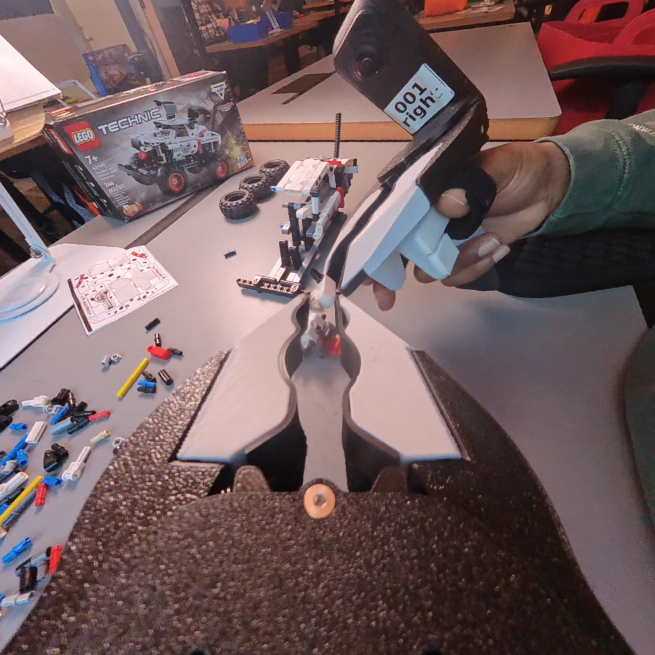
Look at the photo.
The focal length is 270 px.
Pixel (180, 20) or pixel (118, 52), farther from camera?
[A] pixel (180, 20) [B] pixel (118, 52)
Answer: [A]
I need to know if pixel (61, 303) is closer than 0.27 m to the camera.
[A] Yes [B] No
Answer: [B]
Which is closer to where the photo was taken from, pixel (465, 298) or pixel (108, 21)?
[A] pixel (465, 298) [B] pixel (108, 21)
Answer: [A]
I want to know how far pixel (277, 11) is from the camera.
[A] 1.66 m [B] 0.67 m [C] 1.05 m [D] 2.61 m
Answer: [D]
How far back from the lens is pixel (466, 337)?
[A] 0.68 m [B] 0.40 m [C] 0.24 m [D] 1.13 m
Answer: [C]
